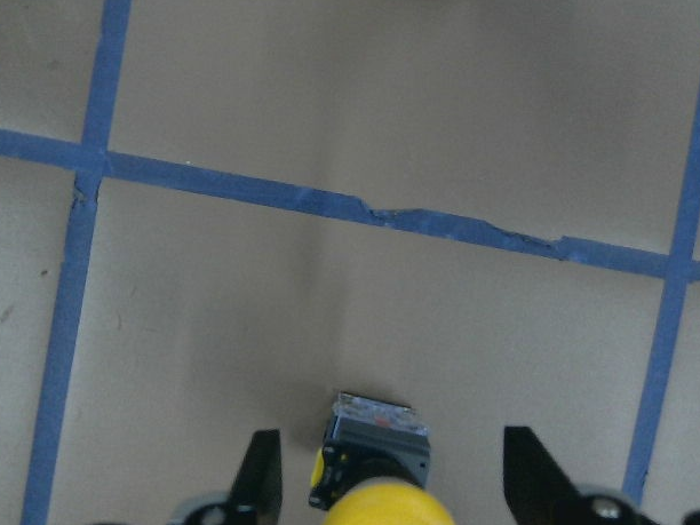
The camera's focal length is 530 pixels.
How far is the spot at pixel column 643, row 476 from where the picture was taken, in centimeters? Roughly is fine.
22 centimeters, roughly.
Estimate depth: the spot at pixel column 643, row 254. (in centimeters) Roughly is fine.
Estimated at 21 centimeters.
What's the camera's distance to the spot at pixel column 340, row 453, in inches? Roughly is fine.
7 inches or so.
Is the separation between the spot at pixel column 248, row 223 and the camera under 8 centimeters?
No.
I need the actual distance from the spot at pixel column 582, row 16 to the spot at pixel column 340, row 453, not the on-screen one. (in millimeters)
About 189 millimeters apart.
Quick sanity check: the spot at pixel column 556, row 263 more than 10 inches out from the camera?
No.
